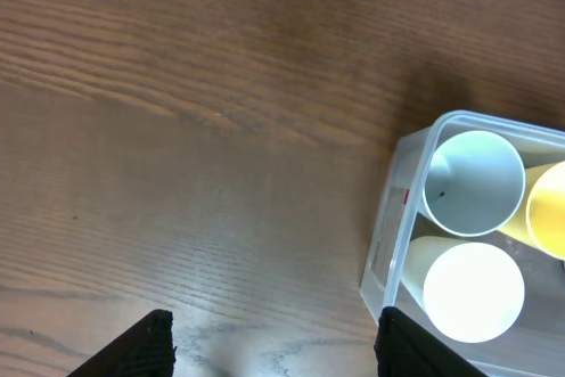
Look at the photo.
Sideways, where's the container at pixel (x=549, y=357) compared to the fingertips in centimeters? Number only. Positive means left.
-29.2

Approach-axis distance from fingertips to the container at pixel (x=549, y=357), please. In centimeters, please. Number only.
19.6

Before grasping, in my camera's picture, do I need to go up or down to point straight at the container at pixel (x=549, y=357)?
down

